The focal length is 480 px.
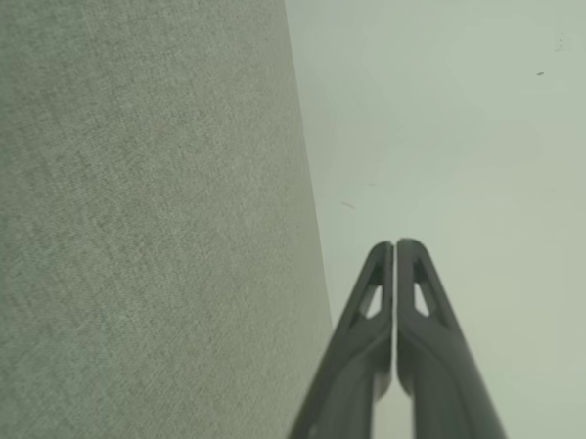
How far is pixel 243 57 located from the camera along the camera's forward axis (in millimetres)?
367

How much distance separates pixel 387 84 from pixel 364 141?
0.073 metres

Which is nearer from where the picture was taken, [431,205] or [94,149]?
[94,149]

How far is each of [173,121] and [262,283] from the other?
0.161 meters

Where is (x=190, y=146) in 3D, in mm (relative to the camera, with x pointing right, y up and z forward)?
(-55, 40, 277)

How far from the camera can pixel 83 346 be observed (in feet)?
0.641

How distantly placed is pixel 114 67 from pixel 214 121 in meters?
0.099

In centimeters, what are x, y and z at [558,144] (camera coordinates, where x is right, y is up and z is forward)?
(30.4, 8.9, 50.0)

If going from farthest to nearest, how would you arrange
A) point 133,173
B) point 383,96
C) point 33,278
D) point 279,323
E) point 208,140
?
point 383,96 → point 279,323 → point 208,140 → point 133,173 → point 33,278

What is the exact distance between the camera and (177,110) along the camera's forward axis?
26.4cm

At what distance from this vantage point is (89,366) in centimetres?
19.8

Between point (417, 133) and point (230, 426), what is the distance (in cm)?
38.8

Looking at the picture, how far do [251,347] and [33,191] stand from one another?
210 mm

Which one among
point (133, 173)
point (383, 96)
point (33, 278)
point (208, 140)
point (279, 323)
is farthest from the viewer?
point (383, 96)

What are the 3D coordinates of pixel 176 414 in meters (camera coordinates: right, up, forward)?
(-0.059, -0.100, 0.251)

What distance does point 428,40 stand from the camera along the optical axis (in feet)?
1.672

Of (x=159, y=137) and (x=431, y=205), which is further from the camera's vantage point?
(x=431, y=205)

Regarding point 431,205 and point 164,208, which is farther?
point 431,205

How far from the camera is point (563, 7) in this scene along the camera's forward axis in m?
0.457

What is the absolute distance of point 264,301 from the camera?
1.255 ft

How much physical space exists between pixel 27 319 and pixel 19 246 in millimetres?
25

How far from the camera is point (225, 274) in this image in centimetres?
31.3

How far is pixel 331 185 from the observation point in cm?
61.0
